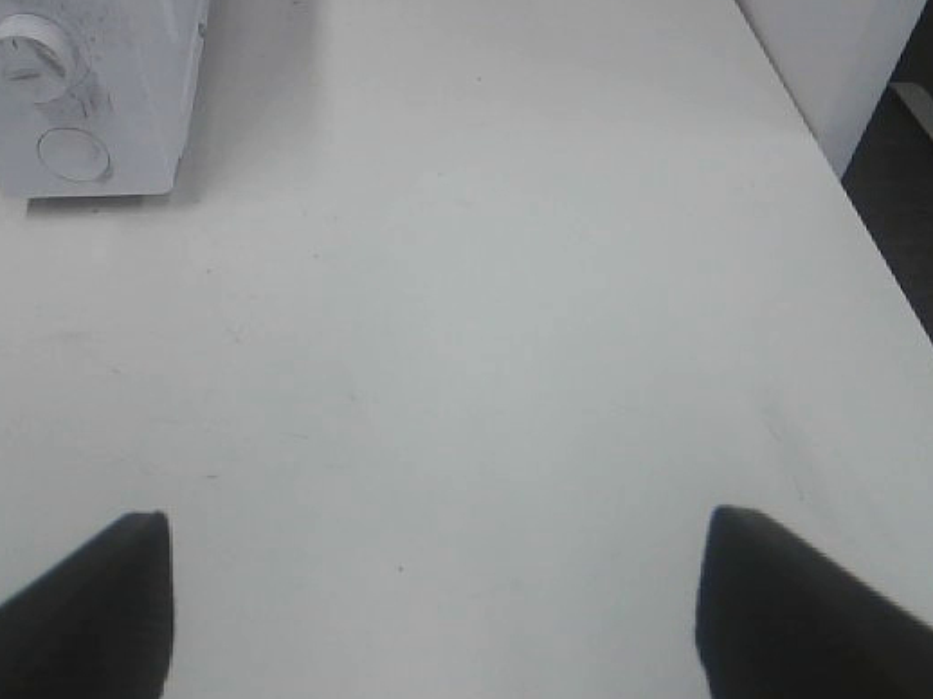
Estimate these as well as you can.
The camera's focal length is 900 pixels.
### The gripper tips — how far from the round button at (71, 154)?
About 43.5 centimetres straight-line.

